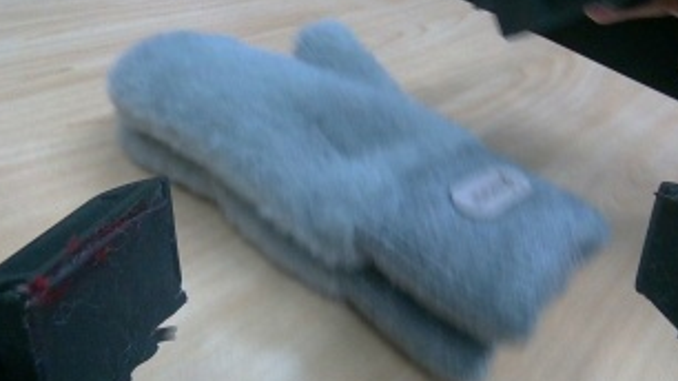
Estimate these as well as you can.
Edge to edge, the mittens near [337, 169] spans 0.094m.
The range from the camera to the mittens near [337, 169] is 0.197m.
